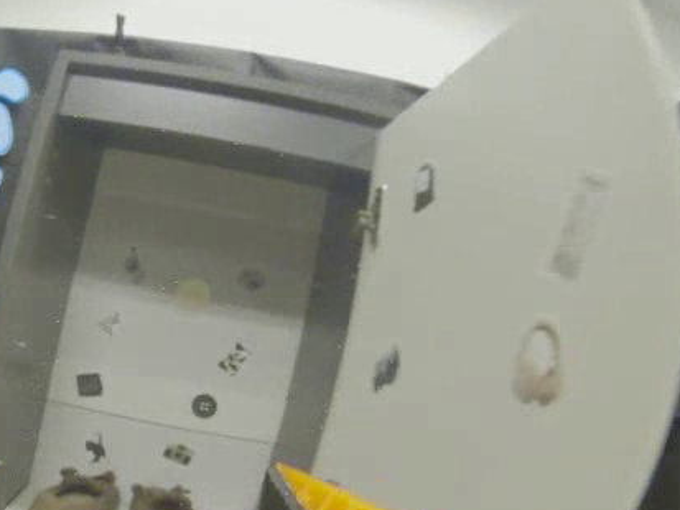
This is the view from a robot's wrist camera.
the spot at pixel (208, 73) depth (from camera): 555 mm
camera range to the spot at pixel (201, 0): 1497 mm
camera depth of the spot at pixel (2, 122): 986 mm
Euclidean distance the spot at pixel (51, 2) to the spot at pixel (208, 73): 1348 mm
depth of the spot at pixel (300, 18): 1477 mm
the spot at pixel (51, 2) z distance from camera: 1411 mm
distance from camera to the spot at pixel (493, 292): 336 mm
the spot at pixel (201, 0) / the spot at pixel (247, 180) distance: 1045 mm
